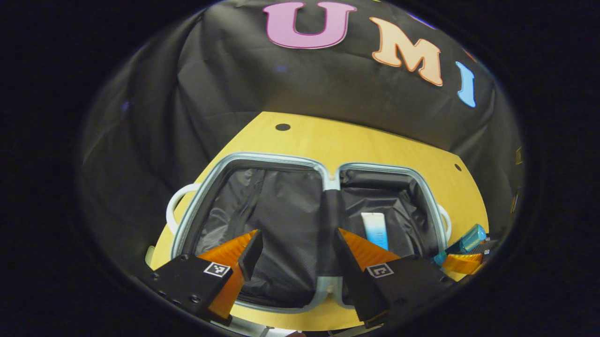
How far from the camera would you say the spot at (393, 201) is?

29.3 cm.

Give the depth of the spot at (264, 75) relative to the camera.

43.8 cm.

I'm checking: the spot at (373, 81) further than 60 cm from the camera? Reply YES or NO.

NO.

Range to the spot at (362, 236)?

23.9 cm.

